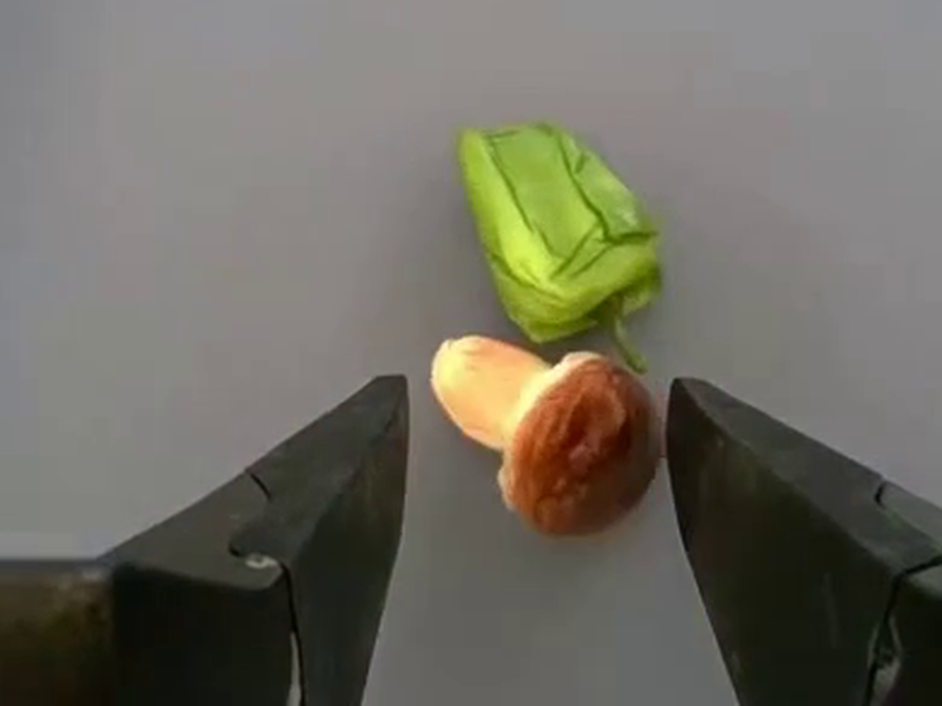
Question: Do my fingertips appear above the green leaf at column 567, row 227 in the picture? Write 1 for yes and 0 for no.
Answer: 0

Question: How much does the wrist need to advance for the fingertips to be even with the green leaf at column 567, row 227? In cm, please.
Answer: About 1.4 cm

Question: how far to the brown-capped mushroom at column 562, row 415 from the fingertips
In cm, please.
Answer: About 0.4 cm

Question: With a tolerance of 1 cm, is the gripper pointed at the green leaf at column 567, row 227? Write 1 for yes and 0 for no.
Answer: 0

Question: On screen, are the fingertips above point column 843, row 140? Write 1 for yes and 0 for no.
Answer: 0

